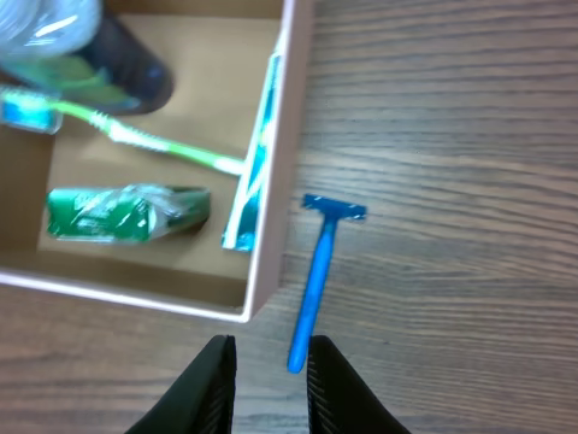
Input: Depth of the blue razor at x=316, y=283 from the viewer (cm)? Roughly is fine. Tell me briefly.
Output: The distance between the lens and the blue razor at x=316, y=283 is 26 centimeters.
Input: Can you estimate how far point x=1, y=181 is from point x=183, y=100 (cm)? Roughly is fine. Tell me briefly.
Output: The Euclidean distance from point x=183, y=100 to point x=1, y=181 measures 13 centimeters.
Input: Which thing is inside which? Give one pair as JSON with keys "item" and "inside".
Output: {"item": "green wrapped packet", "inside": "open box"}
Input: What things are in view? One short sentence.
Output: A blue razor lies on a wooden surface by an open box holding a green packet, a thin green-handled item, a blue and white pack and a dark container, with black gripper fingers below.
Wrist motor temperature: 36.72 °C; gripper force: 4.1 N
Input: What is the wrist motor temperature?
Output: It is 36.72 °C.
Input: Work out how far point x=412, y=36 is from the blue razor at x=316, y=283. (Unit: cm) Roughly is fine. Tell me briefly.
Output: The distance separating point x=412, y=36 and the blue razor at x=316, y=283 is roughly 18 centimeters.
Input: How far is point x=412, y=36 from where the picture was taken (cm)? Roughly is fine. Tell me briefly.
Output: The z-distance from the camera to point x=412, y=36 is 27 centimeters.
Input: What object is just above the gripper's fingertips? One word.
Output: Razor
